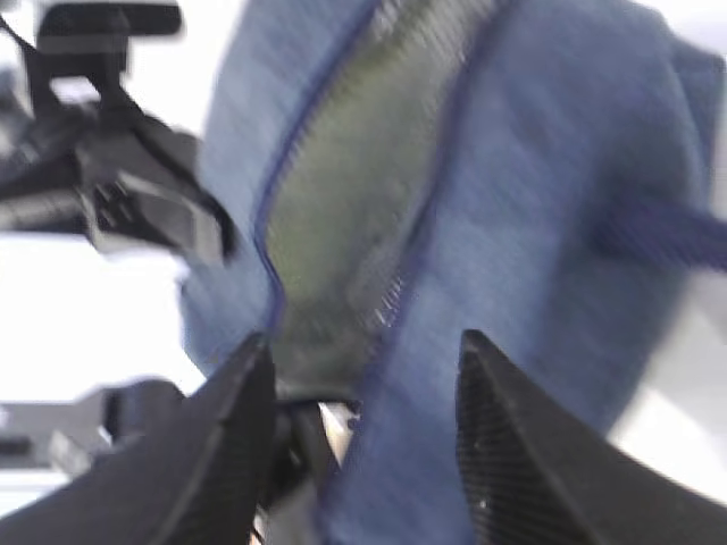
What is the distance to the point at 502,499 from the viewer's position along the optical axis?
8.4cm

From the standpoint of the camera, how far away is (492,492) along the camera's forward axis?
3.54 inches

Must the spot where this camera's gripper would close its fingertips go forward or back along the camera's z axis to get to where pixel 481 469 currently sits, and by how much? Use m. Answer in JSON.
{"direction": "back", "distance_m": 0.025}

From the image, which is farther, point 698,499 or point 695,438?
point 695,438

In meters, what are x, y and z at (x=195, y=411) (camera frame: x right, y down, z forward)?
(-0.026, 0.024, 0.086)

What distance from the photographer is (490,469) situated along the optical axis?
0.090 m

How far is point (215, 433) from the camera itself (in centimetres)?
7.9

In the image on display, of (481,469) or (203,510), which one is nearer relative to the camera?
(203,510)

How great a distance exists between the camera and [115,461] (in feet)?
0.239

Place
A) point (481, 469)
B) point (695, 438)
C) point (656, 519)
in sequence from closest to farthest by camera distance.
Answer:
point (656, 519)
point (481, 469)
point (695, 438)

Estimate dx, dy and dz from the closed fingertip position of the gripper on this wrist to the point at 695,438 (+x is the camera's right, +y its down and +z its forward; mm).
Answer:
(146, 57, 125)

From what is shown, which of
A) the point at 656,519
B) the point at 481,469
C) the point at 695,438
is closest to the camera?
the point at 656,519

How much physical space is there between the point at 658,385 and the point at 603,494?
236mm

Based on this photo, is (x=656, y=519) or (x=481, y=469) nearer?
(x=656, y=519)

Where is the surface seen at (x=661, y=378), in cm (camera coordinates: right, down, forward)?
(14.0, 6.0, 26.7)

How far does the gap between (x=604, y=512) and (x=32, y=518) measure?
61 millimetres

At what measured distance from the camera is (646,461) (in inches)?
10.46

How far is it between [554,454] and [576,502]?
1.2 cm

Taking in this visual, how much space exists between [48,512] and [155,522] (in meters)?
0.013

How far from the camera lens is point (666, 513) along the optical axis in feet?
0.196

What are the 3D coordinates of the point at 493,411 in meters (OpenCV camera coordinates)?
(0.020, 0.025, 0.089)

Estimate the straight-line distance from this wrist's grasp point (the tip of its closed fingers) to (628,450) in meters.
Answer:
0.214

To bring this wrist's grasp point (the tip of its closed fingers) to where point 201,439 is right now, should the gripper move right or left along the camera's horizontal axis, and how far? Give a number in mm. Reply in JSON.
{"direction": "left", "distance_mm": 22}

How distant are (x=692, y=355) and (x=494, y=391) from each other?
0.210 m

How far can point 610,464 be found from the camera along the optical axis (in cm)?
7.1

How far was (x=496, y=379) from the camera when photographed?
0.309 feet

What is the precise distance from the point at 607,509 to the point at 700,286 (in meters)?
0.235
